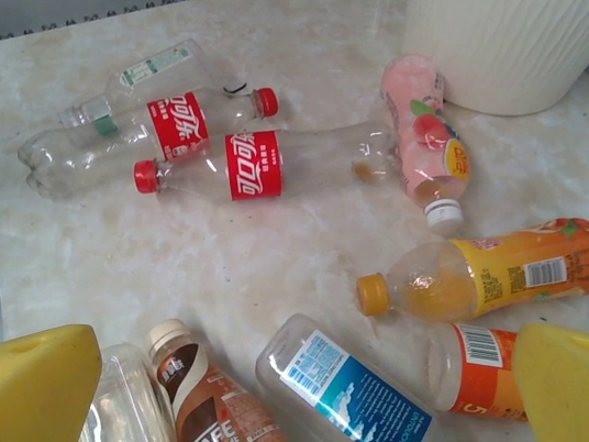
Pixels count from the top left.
If the gripper's shell got scuffed by the brown bottle at (212, 408), which side, right or left in the camera's view, would the scuff least likely be on?

right

If the gripper sweeps from the far left of the camera view to the far right, does it pass the brown bottle at (212, 408) after or before passing its current position?

before

